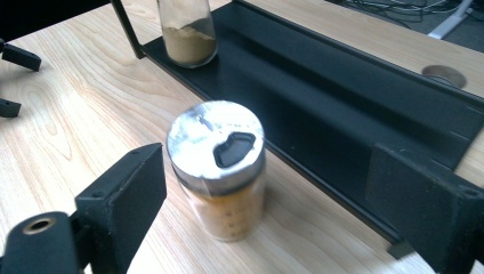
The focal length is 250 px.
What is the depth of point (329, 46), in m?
0.334
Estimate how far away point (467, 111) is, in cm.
24.9
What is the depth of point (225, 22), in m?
0.389
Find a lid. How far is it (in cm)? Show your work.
Pixel: (216, 134)
Opposite edges: (172, 162), (262, 132)
Size in pixels = √((262 - 172)² + (162 - 132)²) = 95 px
Physical size ≈ 5.1 cm
Distance from the camera = focal length × physical size / size in pixels = 250 × 5.1 / 95 = 13.4 cm
